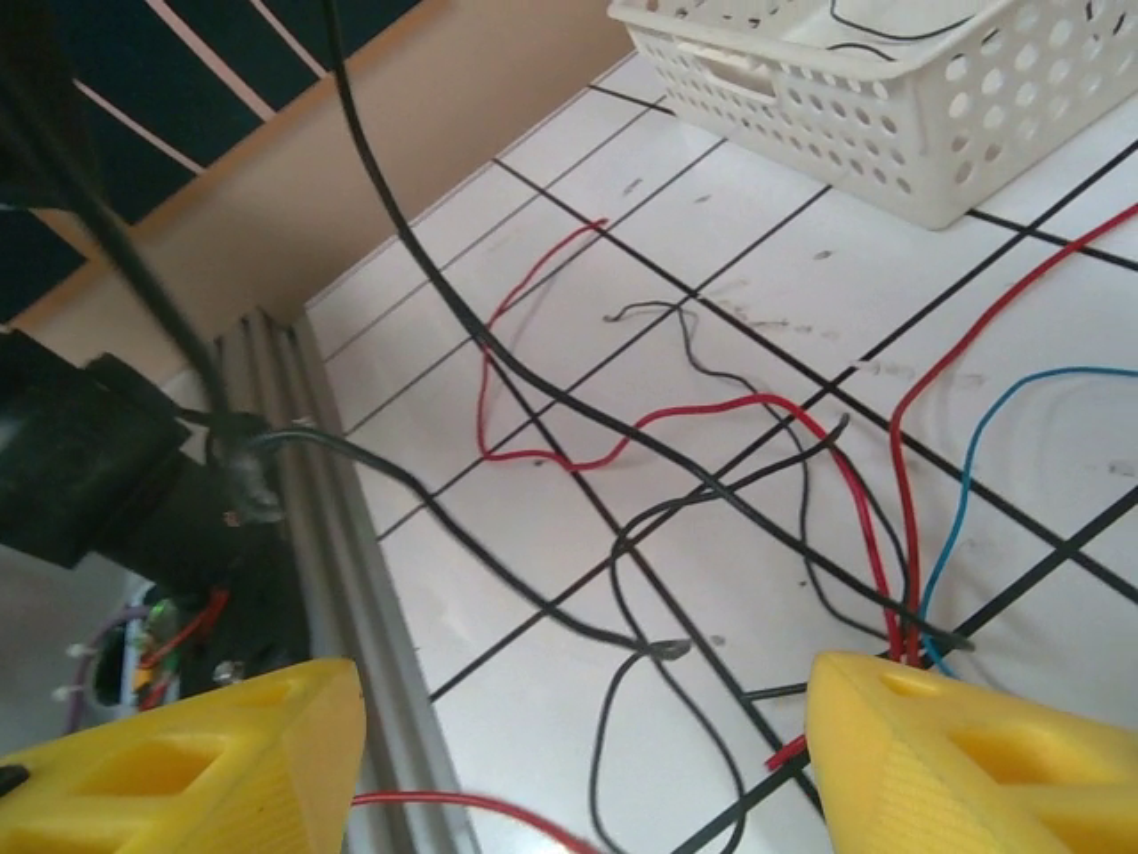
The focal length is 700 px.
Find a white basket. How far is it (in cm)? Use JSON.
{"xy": [921, 132], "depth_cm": 25.7}
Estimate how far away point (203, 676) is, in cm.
33.3
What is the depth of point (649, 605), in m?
0.25
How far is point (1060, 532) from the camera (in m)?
0.20
